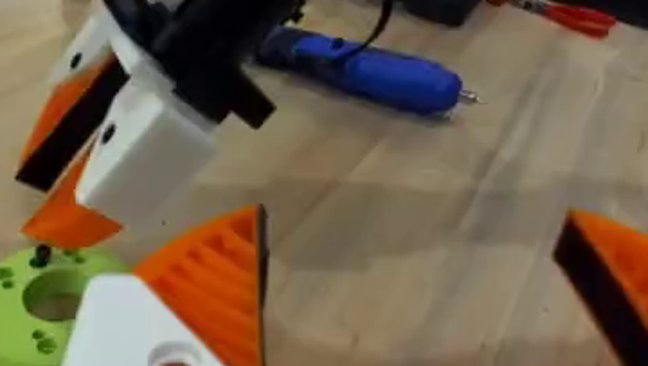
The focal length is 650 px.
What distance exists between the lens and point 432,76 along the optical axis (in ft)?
1.931

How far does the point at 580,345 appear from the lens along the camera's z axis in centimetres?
41.4

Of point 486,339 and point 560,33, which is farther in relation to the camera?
point 560,33

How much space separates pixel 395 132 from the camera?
1.913 ft

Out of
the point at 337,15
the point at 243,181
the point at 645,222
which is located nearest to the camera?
the point at 243,181

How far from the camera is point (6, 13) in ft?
2.098

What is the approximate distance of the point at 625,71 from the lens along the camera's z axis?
31.11 inches

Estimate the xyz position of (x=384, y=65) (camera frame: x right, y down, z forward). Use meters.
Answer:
(0.053, -0.104, 0.596)

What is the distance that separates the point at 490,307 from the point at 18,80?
419 mm

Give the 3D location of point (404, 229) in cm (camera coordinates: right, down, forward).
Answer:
(5.6, 3.4, 47.5)

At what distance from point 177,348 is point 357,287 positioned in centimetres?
30.9

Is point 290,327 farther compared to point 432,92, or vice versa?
point 432,92

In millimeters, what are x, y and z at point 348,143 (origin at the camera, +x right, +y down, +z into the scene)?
(19, -33, 555)

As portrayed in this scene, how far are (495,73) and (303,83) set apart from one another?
0.738 feet

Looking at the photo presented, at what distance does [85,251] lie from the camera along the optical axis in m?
0.366

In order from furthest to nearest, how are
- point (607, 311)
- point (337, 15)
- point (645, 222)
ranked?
point (337, 15) → point (645, 222) → point (607, 311)

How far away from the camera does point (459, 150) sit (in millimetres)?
580

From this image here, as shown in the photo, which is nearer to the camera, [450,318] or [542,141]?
[450,318]

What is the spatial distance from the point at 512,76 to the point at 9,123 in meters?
0.503

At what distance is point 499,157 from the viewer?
1.904ft

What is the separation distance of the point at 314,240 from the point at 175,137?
0.189 meters

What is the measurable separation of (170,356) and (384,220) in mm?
373

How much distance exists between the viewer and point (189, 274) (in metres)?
0.138
